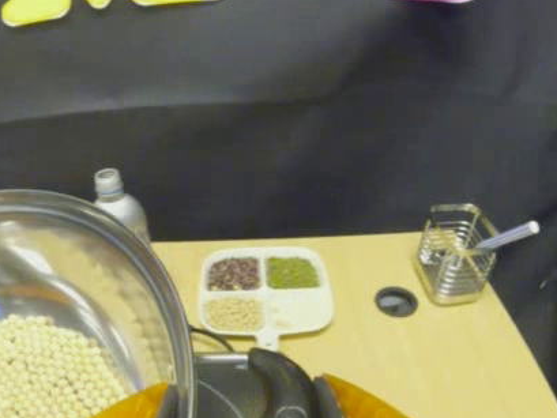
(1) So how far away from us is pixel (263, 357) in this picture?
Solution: Around 13.4 centimeters.
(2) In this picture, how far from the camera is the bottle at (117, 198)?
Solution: Around 42.9 centimeters.
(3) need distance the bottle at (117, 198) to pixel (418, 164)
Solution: Around 49.8 centimeters.
